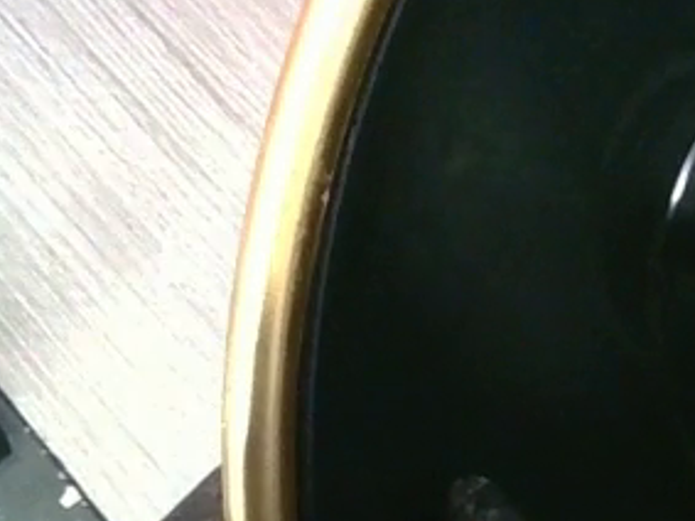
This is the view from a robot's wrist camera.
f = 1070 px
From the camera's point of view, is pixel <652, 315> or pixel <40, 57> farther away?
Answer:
pixel <40, 57>
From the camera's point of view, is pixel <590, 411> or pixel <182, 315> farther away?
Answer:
pixel <182, 315>
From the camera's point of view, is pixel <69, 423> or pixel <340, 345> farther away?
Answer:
pixel <69, 423>
